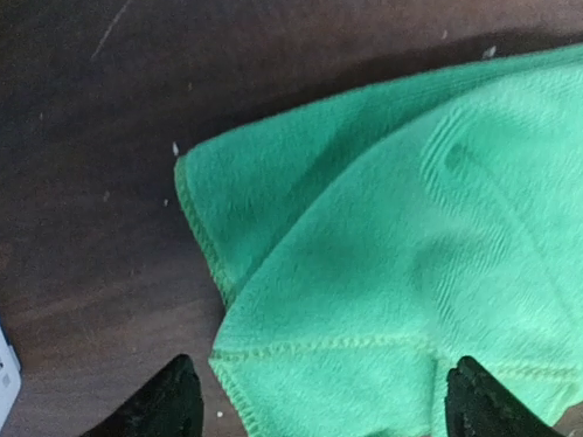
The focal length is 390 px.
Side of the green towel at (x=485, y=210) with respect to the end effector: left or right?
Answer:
Right.
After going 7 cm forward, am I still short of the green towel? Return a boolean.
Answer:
False
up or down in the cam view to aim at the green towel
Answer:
Up.
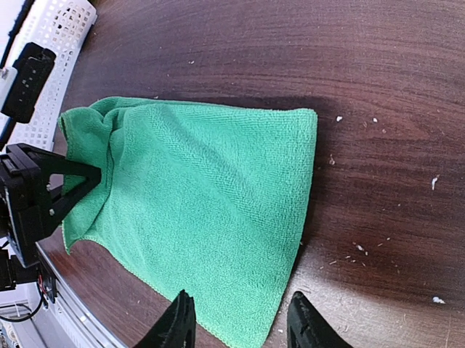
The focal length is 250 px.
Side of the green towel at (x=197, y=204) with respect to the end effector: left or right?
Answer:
Left.
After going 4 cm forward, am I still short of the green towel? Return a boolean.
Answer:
True
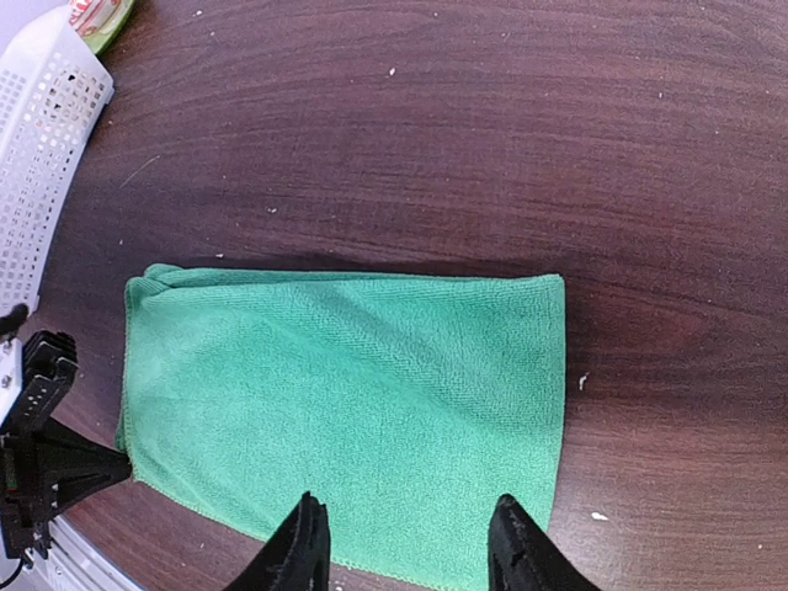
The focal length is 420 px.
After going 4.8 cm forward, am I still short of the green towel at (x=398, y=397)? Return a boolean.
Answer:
True
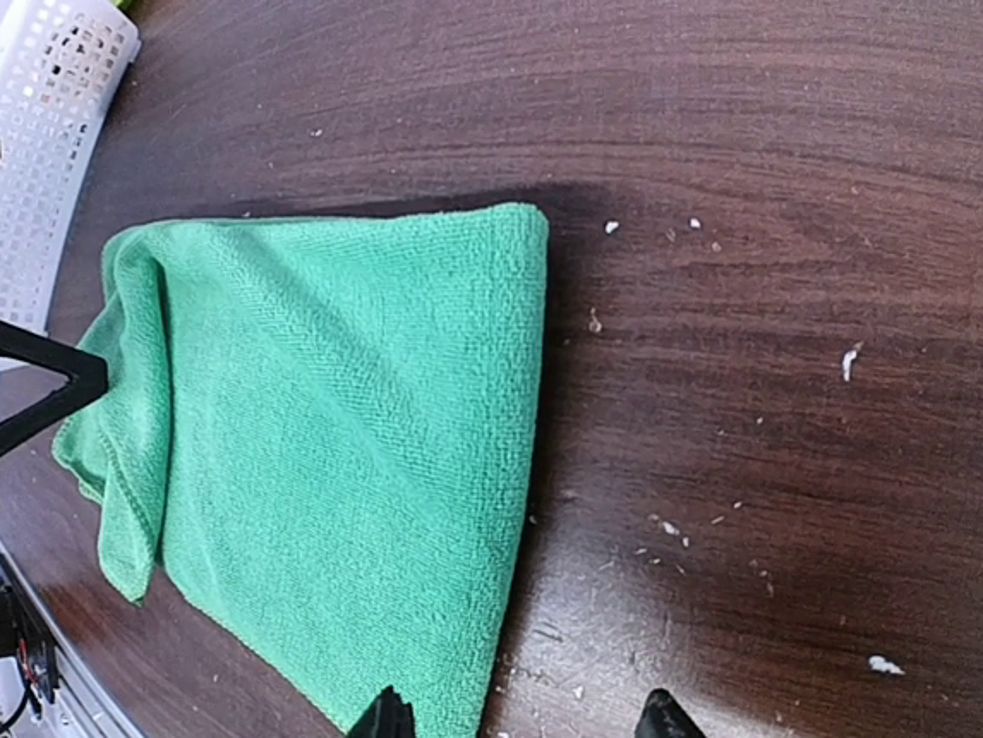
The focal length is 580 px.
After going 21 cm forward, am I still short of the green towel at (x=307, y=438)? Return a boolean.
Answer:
False
